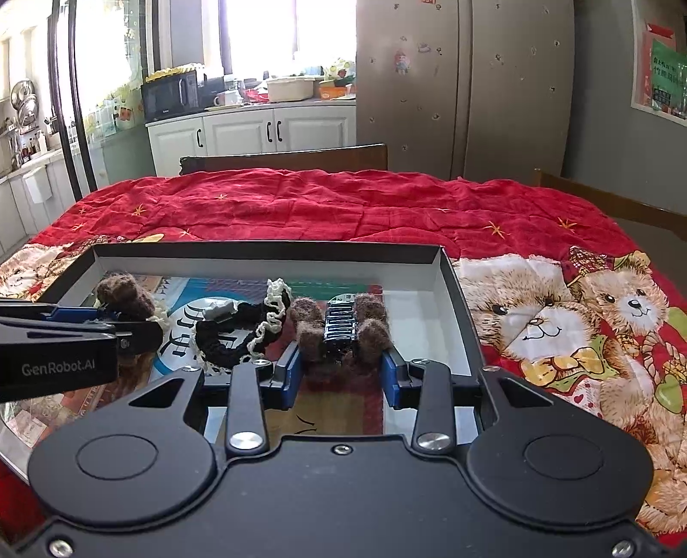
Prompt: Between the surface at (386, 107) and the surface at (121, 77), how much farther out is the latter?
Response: 29.6cm

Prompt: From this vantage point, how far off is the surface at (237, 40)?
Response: 169.0cm

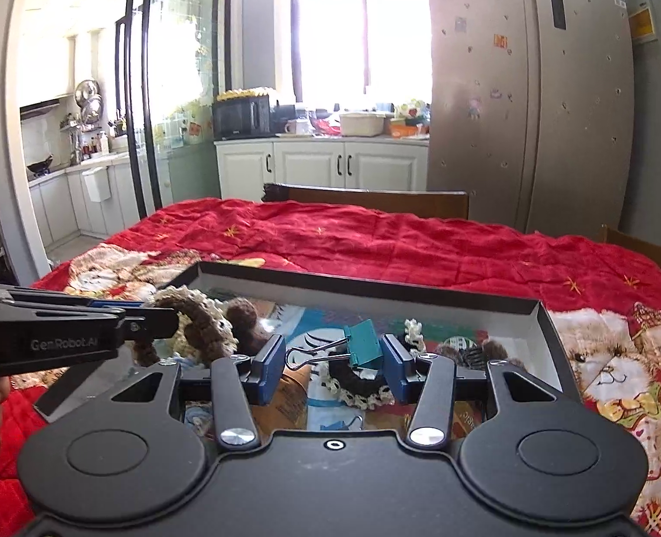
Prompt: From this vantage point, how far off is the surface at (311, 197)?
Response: 71.5cm

